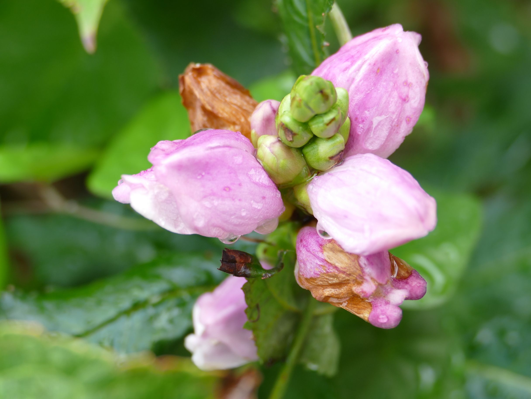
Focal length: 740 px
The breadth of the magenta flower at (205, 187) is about 0.018 meters.
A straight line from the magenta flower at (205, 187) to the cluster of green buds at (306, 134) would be 0.021 meters long.
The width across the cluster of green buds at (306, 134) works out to 0.013 meters.
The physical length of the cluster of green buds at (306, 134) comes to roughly 0.021 meters.
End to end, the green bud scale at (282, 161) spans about 0.011 meters.
